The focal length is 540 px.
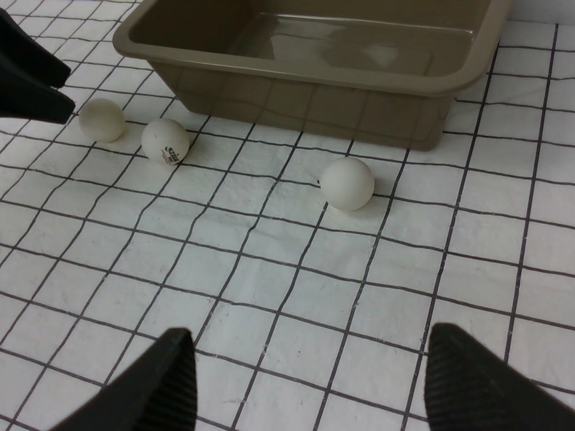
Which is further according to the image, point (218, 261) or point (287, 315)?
point (218, 261)

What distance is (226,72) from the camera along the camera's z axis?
1.414 feet

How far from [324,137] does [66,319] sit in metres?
0.252

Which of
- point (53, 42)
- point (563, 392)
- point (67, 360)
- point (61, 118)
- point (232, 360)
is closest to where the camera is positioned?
point (563, 392)

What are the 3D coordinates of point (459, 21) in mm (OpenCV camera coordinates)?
(164, -186, 525)

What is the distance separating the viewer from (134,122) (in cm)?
53.4

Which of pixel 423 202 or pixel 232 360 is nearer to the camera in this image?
pixel 232 360

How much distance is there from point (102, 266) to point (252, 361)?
15.5cm

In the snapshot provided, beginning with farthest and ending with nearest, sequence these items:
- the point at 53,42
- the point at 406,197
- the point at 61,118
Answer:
the point at 53,42
the point at 61,118
the point at 406,197

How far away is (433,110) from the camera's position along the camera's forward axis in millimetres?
385

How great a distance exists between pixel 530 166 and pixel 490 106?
0.075m

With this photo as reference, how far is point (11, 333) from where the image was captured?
1.319ft

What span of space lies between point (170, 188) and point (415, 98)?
0.217 metres

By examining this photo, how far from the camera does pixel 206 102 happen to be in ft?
1.618

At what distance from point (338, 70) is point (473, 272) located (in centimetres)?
16.5

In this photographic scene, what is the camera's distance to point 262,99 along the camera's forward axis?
17.81 inches

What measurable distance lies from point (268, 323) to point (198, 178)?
161 millimetres

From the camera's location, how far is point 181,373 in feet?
0.347

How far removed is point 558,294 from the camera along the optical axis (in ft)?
1.115

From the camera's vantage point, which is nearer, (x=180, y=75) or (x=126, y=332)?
(x=126, y=332)

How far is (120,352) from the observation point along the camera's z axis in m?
0.373

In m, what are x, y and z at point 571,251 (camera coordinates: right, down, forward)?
(0.187, 0.024, 0.358)

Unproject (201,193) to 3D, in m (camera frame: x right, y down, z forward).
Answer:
(-0.072, -0.019, 0.456)
